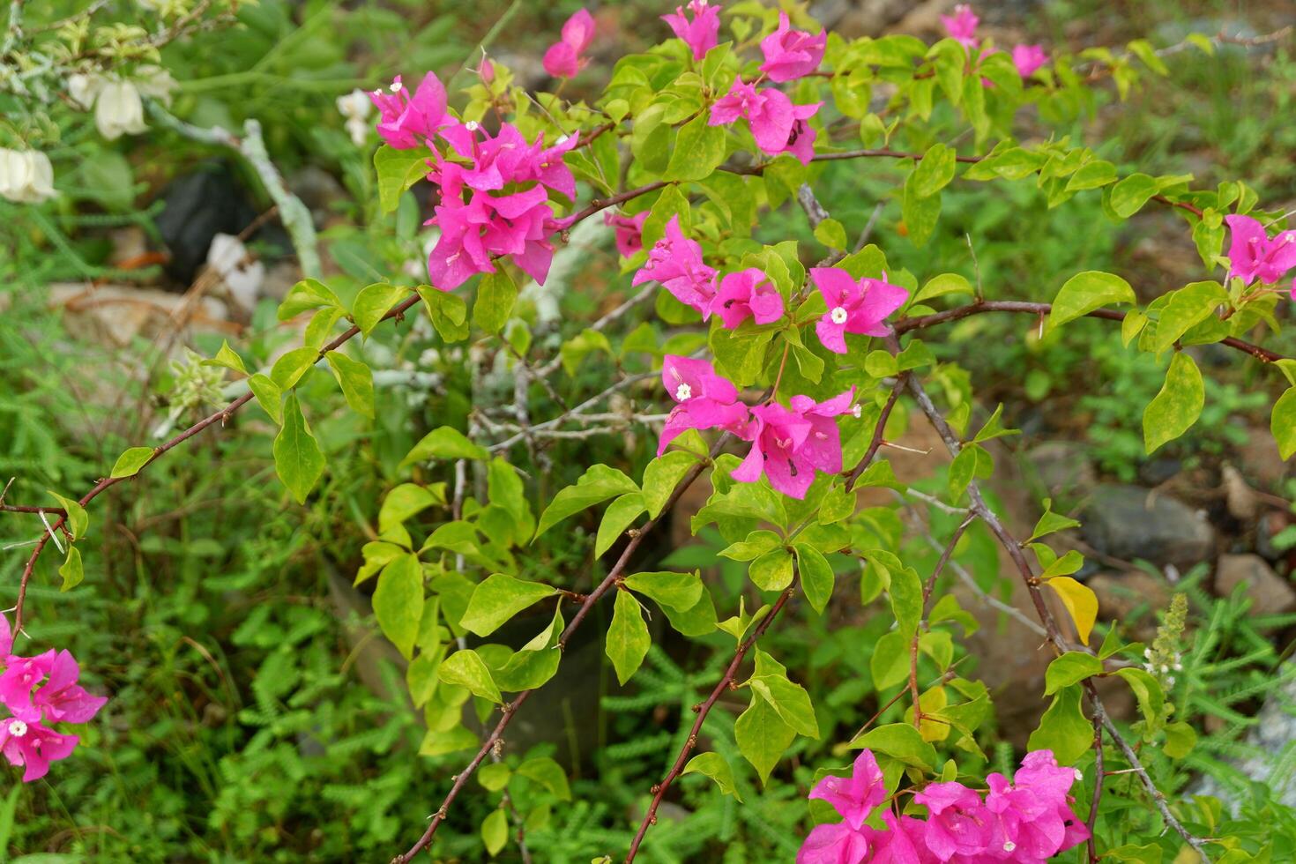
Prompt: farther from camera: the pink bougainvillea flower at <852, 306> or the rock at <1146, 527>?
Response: Of the two, the pink bougainvillea flower at <852, 306> and the rock at <1146, 527>, the farther is the rock.

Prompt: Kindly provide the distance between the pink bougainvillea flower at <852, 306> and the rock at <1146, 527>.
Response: A straight line from the pink bougainvillea flower at <852, 306> to the rock at <1146, 527> would be 711 mm long.

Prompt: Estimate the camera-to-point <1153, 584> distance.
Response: Seen from the camera, point <1153, 584> lies at a depth of 1246 mm.

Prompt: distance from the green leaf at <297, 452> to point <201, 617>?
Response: Going straight from the green leaf at <297, 452> to point <201, 617> covers 527 mm.

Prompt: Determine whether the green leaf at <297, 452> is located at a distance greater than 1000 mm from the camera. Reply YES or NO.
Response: NO.

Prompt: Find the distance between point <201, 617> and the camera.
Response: Measured from the camera, point <201, 617> is 1172 mm away.

